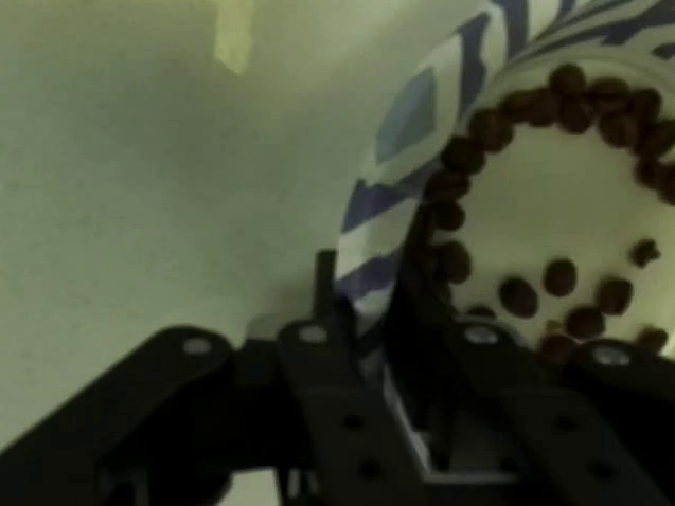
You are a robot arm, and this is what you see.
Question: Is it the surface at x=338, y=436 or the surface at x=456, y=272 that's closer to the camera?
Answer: surface at x=338, y=436

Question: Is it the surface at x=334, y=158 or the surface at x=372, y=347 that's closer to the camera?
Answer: surface at x=372, y=347

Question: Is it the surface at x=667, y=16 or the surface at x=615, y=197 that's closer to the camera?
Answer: surface at x=667, y=16

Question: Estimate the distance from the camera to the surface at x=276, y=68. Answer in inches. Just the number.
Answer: 6.6

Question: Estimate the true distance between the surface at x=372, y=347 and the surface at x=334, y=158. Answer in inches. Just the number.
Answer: 2.0

